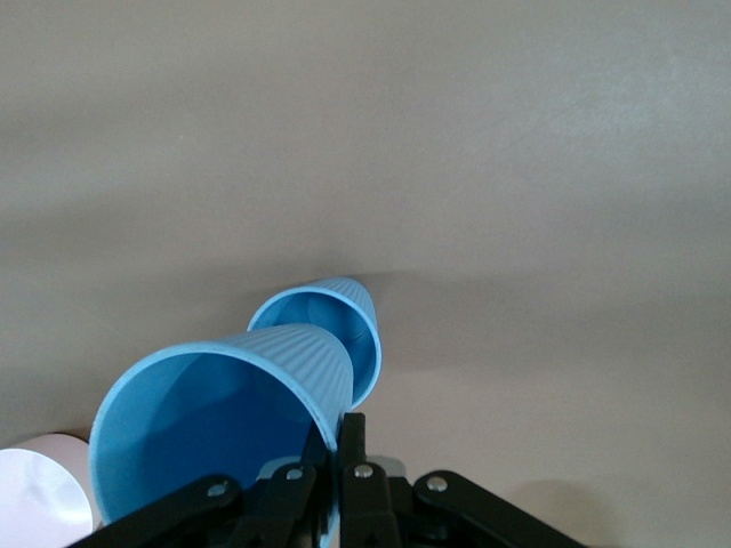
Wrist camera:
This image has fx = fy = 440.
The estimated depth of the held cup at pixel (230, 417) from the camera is 21cm.
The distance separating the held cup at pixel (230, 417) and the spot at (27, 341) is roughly 32cm.
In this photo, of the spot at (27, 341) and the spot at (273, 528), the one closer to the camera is the spot at (273, 528).
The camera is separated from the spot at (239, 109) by 35cm.
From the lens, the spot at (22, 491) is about 38cm away.
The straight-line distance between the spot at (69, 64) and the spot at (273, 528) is 41cm.
